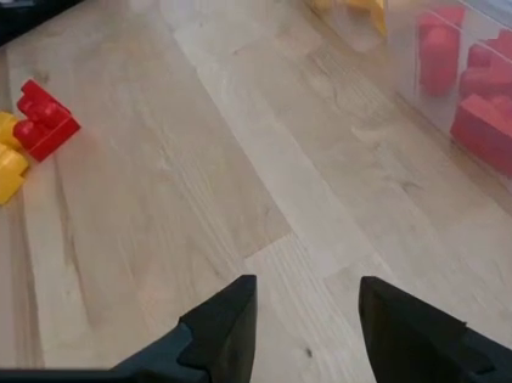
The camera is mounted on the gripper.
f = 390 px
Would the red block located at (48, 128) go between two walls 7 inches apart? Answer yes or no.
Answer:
Yes
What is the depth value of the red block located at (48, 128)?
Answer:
44.3 centimetres
